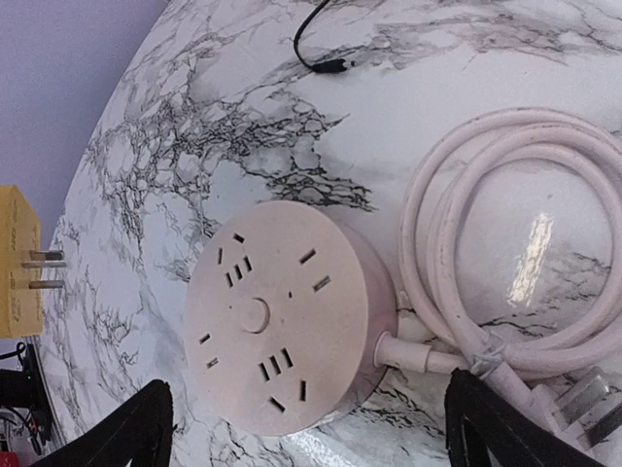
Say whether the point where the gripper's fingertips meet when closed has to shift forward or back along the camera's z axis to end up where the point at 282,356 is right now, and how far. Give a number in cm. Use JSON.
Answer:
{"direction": "forward", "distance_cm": 2.8}

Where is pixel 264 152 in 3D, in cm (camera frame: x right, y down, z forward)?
(-2.4, -4.9, 20.4)

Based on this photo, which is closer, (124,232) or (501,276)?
(501,276)

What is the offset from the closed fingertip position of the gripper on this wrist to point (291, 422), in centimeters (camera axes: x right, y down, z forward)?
(-0.6, 1.9, 1.7)

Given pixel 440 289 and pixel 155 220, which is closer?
pixel 440 289

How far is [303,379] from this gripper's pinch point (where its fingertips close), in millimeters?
20

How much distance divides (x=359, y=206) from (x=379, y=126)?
43 mm

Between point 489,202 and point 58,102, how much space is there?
2.256 ft

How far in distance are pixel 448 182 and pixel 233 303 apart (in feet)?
0.348

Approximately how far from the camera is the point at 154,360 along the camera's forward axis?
0.213 m

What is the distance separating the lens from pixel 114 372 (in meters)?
0.244

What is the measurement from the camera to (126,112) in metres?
0.400

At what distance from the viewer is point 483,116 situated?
130 millimetres

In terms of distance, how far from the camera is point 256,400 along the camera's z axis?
0.122m

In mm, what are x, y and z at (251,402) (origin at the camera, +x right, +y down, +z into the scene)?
(-21, 69, 123)

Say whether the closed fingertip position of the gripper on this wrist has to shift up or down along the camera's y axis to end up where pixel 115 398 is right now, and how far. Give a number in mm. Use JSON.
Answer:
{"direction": "down", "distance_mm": 93}

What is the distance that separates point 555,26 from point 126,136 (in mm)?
430

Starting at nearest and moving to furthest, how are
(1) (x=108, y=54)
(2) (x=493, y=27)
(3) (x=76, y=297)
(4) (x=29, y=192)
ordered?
(2) (x=493, y=27)
(3) (x=76, y=297)
(4) (x=29, y=192)
(1) (x=108, y=54)

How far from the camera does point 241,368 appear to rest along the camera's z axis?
0.131 m

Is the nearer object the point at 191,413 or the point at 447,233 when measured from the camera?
the point at 447,233

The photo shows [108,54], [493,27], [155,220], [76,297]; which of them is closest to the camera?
[493,27]

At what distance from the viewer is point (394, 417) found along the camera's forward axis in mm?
117

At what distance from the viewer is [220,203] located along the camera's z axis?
0.214m

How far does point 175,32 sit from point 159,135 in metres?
0.215

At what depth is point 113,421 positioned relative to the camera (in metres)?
0.067

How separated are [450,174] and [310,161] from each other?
7.7 cm

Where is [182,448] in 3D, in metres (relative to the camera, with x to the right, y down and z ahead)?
(-0.078, 0.140, 0.176)
